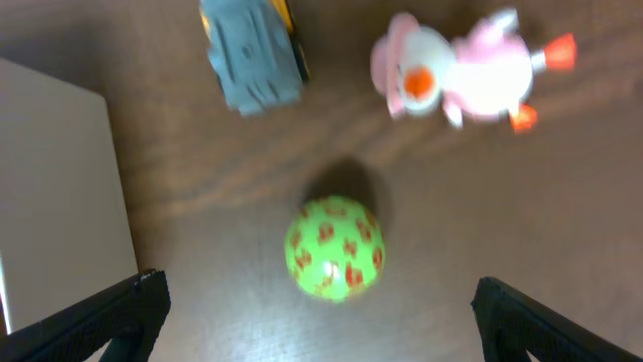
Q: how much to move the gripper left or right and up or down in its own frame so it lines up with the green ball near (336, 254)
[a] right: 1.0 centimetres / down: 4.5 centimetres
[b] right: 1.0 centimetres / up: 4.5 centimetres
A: a
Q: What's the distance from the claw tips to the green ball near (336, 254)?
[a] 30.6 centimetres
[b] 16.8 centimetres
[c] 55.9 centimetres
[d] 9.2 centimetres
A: d
